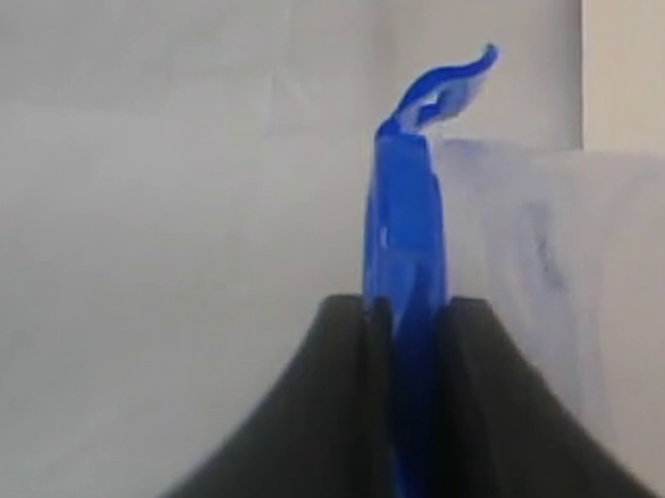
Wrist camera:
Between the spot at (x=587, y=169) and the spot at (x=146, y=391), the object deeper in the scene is the spot at (x=146, y=391).
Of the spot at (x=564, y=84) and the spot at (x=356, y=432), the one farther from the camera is the spot at (x=564, y=84).
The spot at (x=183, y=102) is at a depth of 58.2 cm.
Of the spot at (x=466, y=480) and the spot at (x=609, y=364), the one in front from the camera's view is the spot at (x=466, y=480).
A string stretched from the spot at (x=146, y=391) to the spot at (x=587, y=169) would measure 45.8 cm.
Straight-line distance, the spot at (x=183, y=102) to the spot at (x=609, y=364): 46.3 cm.
